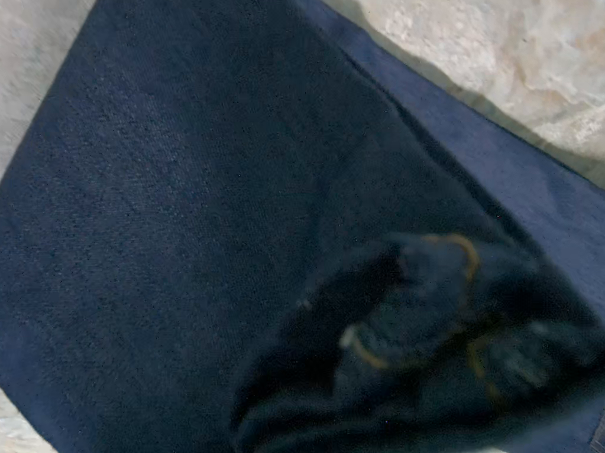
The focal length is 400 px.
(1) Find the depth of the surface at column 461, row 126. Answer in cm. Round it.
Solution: ~24 cm.
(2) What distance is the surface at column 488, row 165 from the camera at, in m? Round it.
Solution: ~0.26 m.
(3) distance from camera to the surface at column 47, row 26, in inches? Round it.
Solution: ~6 in.
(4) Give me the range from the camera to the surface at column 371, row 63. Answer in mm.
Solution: ~204 mm.
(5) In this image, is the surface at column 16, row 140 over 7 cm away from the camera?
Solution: Yes.
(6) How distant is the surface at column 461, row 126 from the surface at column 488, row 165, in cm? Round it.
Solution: ~3 cm.
